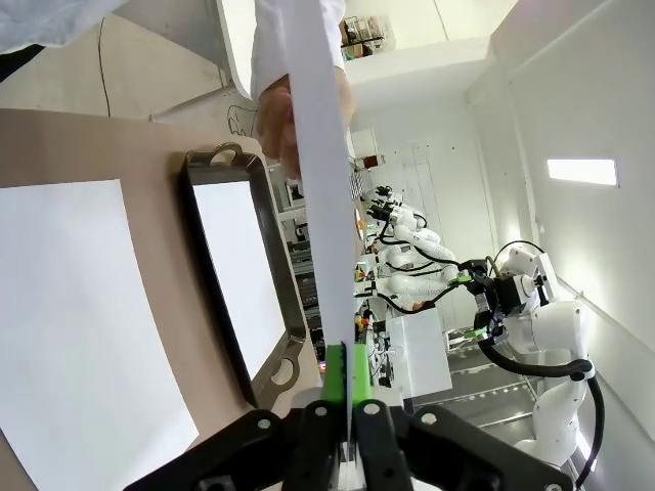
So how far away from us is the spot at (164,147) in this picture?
42.7cm
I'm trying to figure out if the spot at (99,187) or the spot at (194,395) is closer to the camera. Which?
the spot at (99,187)
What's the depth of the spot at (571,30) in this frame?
191.8cm
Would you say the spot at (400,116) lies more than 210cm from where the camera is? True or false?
true
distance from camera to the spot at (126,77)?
161.3cm
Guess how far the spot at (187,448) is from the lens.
34.8cm
